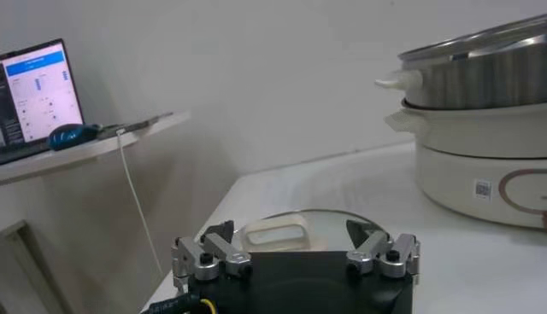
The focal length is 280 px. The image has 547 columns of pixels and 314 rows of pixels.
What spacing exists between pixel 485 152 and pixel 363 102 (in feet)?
1.327

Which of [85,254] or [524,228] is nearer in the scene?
[524,228]

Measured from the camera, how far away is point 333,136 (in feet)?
2.388

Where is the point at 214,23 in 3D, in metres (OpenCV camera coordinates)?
(-0.149, -0.332, 0.681)

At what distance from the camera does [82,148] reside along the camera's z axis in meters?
0.387

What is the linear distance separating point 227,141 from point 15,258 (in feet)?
3.084

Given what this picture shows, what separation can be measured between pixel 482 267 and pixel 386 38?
527 millimetres

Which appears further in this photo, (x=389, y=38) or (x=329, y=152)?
(x=329, y=152)

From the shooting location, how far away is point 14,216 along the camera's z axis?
99.6 centimetres

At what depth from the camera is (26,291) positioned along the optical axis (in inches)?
40.66

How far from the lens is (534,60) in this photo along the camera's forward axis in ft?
0.829

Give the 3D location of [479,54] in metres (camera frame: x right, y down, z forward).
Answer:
(0.203, -0.106, 0.278)

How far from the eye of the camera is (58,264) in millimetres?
1043

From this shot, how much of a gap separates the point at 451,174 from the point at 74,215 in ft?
3.643

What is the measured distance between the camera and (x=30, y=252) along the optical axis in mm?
1041

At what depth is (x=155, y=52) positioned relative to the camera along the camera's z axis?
2.367 feet

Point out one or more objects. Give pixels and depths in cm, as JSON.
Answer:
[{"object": "steamer", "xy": [479, 153], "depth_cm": 31.5}, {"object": "cover", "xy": [291, 223], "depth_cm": 34.2}]

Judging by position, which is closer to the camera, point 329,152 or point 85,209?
point 329,152
